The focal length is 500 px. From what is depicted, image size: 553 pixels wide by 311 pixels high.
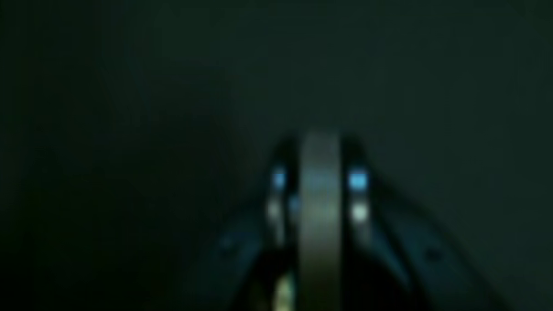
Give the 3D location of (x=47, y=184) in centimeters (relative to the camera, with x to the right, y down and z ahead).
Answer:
(-9.7, 1.3, 22.5)

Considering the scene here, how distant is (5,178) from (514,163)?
21.5cm

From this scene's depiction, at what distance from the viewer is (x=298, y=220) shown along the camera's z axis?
9.2 cm

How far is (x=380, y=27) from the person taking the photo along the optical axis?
0.711 feet

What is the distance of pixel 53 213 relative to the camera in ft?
0.730

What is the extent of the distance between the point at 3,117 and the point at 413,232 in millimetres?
209

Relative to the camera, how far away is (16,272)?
0.220 m

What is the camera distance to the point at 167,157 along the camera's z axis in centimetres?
22.0

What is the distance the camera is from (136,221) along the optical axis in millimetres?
217

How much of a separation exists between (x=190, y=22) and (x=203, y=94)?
0.106 feet

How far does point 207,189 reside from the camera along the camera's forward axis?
215 mm

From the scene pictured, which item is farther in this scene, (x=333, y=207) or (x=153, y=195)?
(x=153, y=195)

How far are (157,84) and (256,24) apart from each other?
50 mm

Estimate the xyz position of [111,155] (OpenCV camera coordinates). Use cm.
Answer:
(-7.0, 0.1, 22.4)

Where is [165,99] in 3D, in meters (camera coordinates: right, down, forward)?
(-0.047, -0.023, 0.224)

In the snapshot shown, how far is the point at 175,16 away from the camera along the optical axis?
229 mm

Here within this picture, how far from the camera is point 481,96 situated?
0.206m

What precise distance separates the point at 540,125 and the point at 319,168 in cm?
14.7

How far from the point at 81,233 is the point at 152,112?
0.195ft
